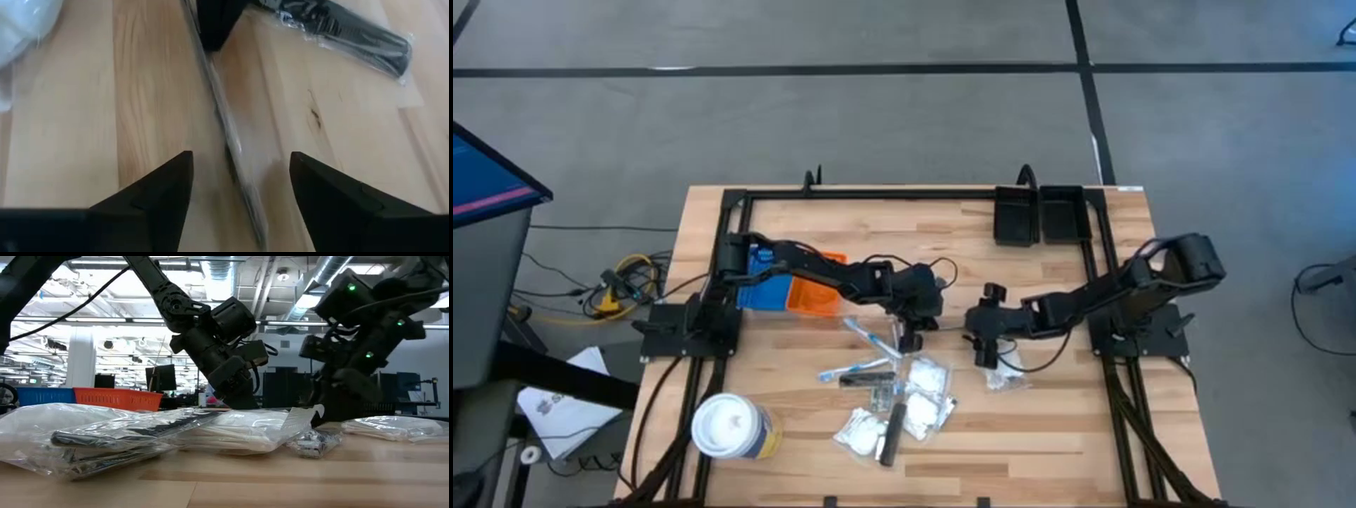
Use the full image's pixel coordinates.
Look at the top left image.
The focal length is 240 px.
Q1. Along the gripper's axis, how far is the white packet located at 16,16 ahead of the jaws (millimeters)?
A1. 16mm

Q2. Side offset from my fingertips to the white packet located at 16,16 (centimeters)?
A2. 9.8cm to the left

